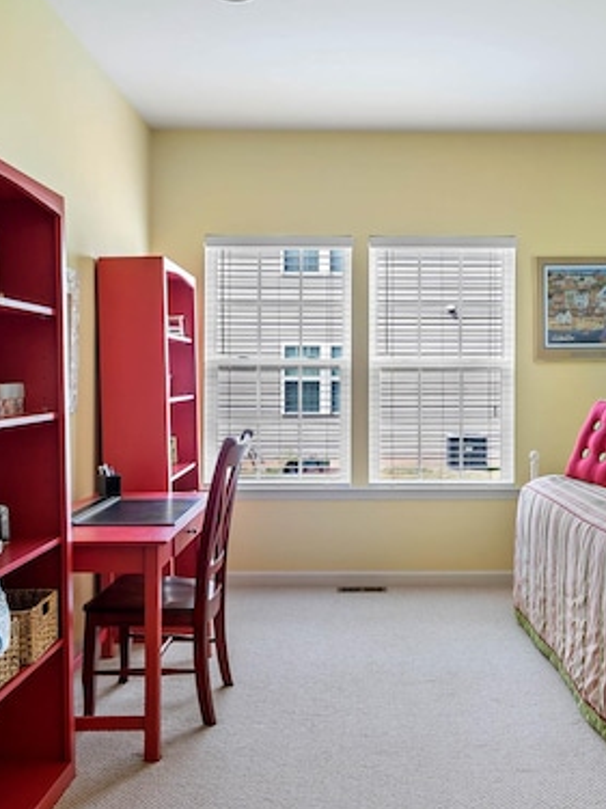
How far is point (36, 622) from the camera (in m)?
2.27
